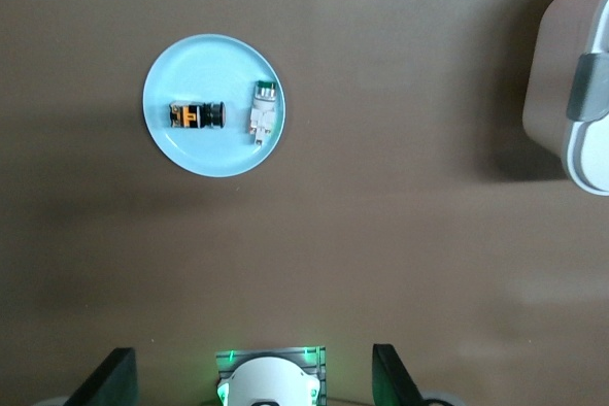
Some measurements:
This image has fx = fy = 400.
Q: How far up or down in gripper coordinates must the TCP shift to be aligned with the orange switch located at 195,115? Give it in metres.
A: Up: 0.142 m
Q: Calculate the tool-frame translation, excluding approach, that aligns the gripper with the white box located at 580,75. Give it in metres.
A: Right: 0.300 m, up: 0.166 m
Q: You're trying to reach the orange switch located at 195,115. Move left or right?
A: Left
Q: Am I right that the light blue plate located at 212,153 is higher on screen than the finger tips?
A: Yes
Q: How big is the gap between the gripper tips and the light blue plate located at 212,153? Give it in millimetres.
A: 426 mm
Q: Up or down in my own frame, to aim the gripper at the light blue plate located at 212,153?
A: Up
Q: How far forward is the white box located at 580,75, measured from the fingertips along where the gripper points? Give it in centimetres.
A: 23.7 cm
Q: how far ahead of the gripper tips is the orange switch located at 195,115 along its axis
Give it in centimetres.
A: 35.5 cm
